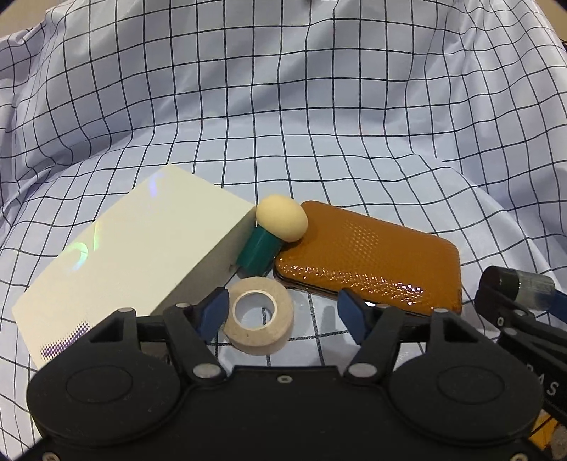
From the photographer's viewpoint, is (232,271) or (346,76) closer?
(232,271)

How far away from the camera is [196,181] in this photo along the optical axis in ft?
0.62

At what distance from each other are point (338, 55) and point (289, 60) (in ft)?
0.20

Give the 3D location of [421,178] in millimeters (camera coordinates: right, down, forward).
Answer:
(161, -63, 278)

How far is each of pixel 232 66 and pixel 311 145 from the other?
146mm

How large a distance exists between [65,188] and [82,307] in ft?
0.77

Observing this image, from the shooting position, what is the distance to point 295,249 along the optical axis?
193 millimetres

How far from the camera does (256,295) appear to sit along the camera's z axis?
169 millimetres

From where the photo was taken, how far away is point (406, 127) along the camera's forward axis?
1.033 ft

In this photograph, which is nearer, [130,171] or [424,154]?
[130,171]

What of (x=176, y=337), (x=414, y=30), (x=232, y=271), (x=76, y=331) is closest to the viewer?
(x=176, y=337)

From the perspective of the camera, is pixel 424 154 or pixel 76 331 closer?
pixel 76 331

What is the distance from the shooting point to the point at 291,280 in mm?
187

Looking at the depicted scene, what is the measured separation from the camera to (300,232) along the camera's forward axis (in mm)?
186

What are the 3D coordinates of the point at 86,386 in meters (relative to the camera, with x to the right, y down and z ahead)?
(-0.049, 0.039, 0.042)

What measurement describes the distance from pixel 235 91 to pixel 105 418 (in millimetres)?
349

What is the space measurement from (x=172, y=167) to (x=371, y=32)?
0.912ft

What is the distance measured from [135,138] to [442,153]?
429 millimetres

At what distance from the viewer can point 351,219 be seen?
21.3 centimetres

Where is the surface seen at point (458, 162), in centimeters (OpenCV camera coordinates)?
(23.5, -9.3, 29.2)

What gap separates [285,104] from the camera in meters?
0.32

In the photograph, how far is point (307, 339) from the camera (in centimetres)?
17.1

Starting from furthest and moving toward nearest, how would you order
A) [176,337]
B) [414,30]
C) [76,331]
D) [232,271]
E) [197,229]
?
[414,30], [232,271], [197,229], [76,331], [176,337]
